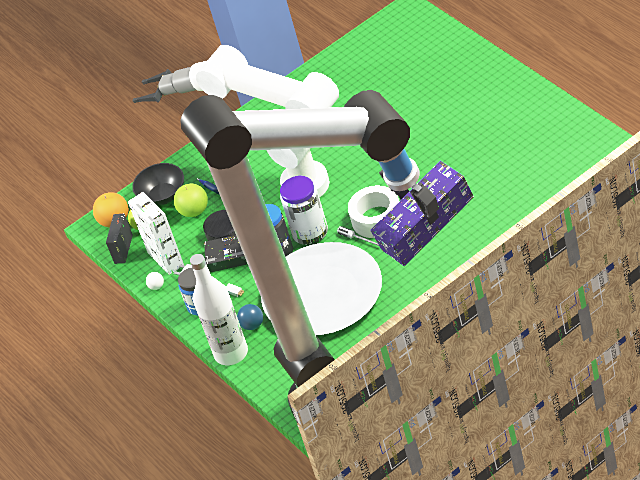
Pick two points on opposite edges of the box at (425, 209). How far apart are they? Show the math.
Physical size ≈ 21.6 cm
Edge pixels: (384, 251), (460, 175)
Size in pixels = √((460 − 384)² + (251 − 175)²) = 107 px
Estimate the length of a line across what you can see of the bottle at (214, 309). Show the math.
Physical size ≈ 7.3 cm
Edge pixels: (198, 315), (231, 303)
Size in pixels = √((231 − 198)² + (315 − 303)²) = 35 px
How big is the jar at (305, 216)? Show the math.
Physical size ≈ 15.7 cm
Edge pixels: (293, 177), (313, 242)
Size in pixels = √((313 − 293)² + (242 − 177)²) = 68 px
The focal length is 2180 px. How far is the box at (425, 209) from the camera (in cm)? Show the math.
Distance = focal length × physical size / size in pixels = 2180 × 21.6 / 107 = 440.1 cm
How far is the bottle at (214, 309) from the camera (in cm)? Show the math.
Distance = focal length × physical size / size in pixels = 2180 × 7.3 / 35 = 454.7 cm
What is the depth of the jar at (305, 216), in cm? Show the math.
Distance = focal length × physical size / size in pixels = 2180 × 15.7 / 68 = 503.3 cm
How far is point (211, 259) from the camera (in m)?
4.874
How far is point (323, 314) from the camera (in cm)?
472.9
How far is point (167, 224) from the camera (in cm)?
482.1
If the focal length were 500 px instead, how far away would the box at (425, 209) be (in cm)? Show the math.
Distance = focal length × physical size / size in pixels = 500 × 21.6 / 107 = 100.9 cm
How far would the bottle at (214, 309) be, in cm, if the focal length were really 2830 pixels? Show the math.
Distance = focal length × physical size / size in pixels = 2830 × 7.3 / 35 = 590.3 cm
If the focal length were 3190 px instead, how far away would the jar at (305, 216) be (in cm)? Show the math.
Distance = focal length × physical size / size in pixels = 3190 × 15.7 / 68 = 736.5 cm
